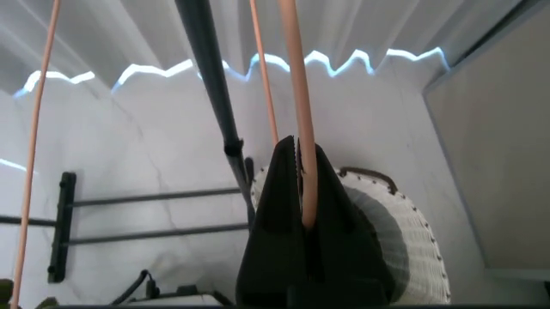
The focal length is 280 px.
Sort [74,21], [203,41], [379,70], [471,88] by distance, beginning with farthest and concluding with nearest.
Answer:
[379,70], [471,88], [74,21], [203,41]

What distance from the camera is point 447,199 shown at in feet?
3.759

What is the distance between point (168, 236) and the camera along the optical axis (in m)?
1.069

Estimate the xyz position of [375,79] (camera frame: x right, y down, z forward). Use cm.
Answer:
(48.3, -35.8, 129.6)

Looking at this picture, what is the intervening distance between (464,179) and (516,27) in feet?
1.870

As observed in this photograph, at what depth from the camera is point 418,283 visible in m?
0.729

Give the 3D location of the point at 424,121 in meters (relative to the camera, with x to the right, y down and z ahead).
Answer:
(0.685, -0.155, 1.248)

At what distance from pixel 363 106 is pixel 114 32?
1054 millimetres

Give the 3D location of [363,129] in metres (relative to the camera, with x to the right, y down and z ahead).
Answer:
(0.399, -0.117, 1.226)

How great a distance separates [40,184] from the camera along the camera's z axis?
1.106 meters

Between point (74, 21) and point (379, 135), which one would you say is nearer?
point (74, 21)

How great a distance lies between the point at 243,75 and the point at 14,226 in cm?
109.3

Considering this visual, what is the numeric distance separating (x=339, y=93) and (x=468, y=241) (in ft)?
2.659

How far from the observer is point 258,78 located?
125.9cm

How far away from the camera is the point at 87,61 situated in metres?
1.067

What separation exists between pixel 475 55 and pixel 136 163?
140.7cm

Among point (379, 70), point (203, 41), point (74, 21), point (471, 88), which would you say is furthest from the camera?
point (379, 70)

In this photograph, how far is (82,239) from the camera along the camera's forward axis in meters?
1.046

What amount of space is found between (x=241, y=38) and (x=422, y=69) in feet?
2.902

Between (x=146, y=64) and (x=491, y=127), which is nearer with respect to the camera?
(x=491, y=127)

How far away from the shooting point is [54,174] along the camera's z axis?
44.11 inches

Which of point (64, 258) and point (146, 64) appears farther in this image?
point (146, 64)

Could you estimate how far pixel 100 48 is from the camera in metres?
1.065
